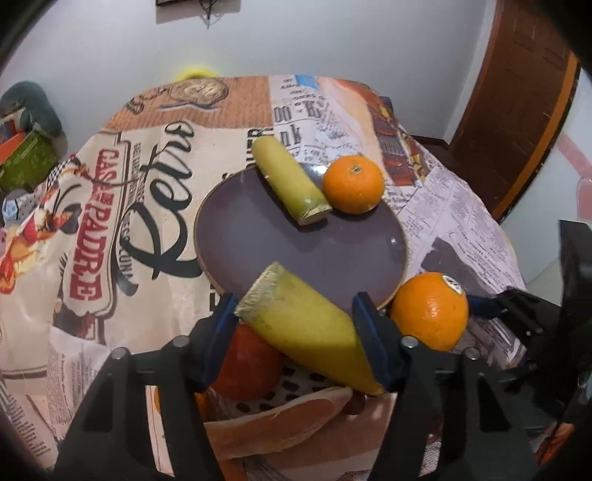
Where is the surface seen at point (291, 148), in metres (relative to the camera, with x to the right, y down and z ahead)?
(-0.007, -0.129, 0.311)

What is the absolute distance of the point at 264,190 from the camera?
23.3 centimetres

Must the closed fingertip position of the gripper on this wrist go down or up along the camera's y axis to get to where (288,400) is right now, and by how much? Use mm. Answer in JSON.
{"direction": "down", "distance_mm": 73}

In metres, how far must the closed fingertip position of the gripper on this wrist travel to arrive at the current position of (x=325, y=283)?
0.056

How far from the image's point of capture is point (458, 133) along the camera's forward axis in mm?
1532

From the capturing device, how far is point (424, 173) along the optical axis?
0.313 metres

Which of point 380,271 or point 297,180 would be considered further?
point 297,180

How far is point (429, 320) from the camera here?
126 millimetres

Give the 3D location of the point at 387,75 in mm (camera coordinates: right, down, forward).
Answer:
(608, -1087, 1138)

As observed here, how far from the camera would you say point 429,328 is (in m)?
0.124

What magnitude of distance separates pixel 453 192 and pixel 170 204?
1.295 feet

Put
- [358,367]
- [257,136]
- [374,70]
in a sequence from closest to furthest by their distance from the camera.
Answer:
[358,367] → [257,136] → [374,70]

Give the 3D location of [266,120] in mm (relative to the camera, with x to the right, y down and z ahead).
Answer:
(-52, -204, 353)

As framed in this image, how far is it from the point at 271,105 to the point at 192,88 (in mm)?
183

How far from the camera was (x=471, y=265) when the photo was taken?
0.214 m

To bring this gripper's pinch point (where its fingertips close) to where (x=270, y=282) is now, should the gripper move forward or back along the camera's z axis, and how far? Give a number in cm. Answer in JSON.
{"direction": "back", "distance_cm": 3.4}

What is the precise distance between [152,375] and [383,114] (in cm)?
55.5

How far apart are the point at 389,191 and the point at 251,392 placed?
0.263 m

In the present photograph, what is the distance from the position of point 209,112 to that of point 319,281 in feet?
1.157

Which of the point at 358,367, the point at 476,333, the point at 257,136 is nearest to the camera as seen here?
the point at 358,367

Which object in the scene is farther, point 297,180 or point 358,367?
point 297,180

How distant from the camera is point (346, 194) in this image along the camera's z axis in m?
0.211

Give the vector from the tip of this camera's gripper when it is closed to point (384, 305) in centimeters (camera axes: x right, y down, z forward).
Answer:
(6.6, 1.5, 2.5)

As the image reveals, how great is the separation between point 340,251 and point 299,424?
0.487 feet

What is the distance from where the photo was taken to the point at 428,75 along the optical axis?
1.157m

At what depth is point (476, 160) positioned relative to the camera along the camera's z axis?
1.441 meters

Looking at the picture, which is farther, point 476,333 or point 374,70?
point 374,70
